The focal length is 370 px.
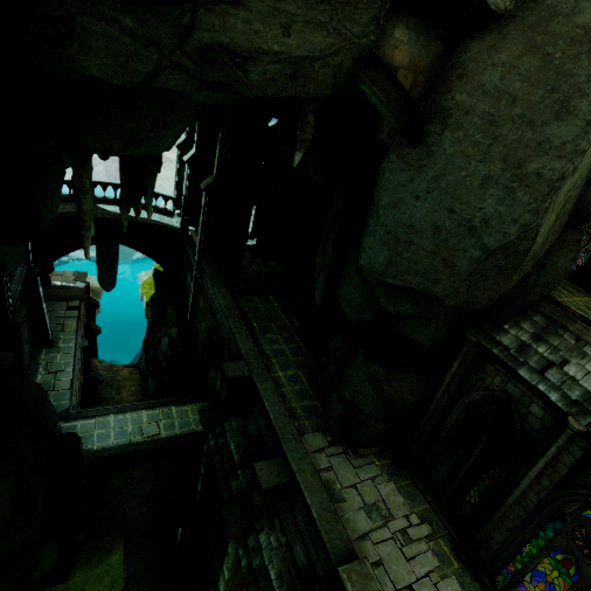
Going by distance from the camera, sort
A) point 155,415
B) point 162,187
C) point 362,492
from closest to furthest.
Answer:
point 362,492
point 155,415
point 162,187

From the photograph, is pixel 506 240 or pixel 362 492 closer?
pixel 506 240

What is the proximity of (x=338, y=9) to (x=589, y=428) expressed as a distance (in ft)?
31.7

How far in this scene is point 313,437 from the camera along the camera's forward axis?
13.5 m

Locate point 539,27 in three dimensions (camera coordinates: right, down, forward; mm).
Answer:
(4198, -4614, 6328)

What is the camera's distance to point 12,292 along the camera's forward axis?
18.0 meters

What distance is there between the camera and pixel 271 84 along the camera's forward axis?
623cm

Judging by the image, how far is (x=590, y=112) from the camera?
6.21 meters

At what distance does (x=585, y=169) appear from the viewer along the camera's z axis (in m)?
7.15

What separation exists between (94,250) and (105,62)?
64862 millimetres

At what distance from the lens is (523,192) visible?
7068 mm

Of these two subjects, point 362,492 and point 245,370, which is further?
point 245,370

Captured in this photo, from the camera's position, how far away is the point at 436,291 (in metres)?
9.22

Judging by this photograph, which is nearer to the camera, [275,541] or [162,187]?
[275,541]

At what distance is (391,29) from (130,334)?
36.1 metres

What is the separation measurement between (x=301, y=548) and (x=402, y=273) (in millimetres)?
8305

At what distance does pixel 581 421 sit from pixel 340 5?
31.5 ft

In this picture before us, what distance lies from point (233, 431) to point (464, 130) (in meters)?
12.7

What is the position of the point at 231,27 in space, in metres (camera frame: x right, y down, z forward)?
(-0.90, -3.84, 5.40)

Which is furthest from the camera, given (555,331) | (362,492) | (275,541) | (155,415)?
(155,415)

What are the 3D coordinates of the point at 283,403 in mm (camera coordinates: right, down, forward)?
(-432, 3950, 13670)

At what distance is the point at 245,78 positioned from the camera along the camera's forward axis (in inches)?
233

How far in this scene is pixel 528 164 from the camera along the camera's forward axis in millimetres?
6879
